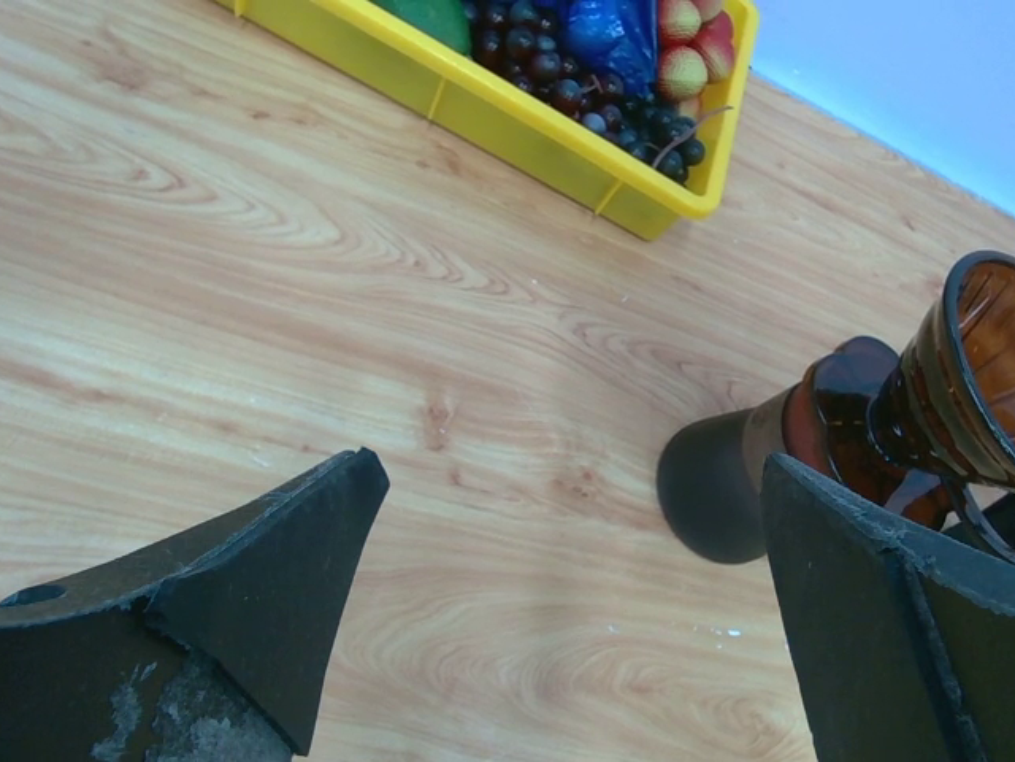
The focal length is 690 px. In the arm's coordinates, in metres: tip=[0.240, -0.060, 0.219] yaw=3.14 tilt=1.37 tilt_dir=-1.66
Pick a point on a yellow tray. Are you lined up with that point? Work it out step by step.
Yellow tray: at (465, 103)
Spot straight below the gripper: (385, 605)
Offset right in the picture ~ 0.006 m
Offset up in the picture ~ 0.293 m
Picture right, in the arm's axes = (cos(yaw), sin(yaw)) = (cos(3.14), sin(3.14)) = (-1.000, 0.002)
Picture up, in the arm's axes = (-sin(yaw), cos(yaw)) = (-0.002, -1.000)
Move = offset right * picture right + offset up * picture up = 0.006 * (-1.000, 0.002) + 0.293 * (-0.002, -1.000) = (-0.007, -0.293) m
New position = tip + move = (0.240, -0.060) + (-0.007, -0.293) = (0.233, -0.353) m
Distance to move = sqrt((-0.007)**2 + (-0.293)**2) = 0.293 m
Lined up (within 0.02 m)? 0.293 >= 0.02, so no
